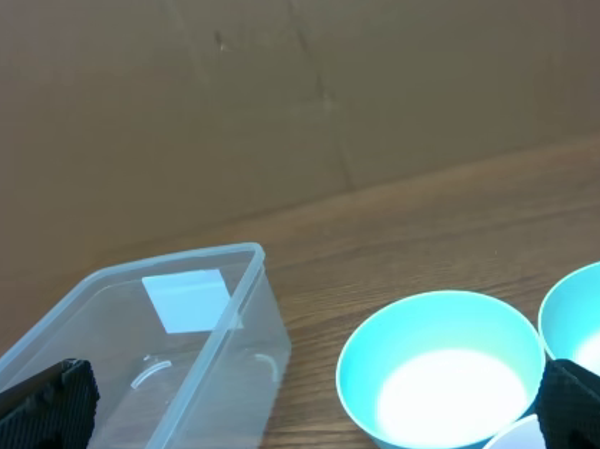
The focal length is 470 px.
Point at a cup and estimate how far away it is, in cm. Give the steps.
Location: (439, 367)
Opposite edges: (372, 436), (509, 306)
Apparent span = sqrt((509 - 372)**2 + (436 - 306)**2) = 189 px
True span ~ 11.7 cm
Distance = focal length * true span / apparent span = 470 * 11.7 / 189 = 29.1 cm
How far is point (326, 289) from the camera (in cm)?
45.6
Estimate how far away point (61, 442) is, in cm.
8.3
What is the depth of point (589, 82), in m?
0.525
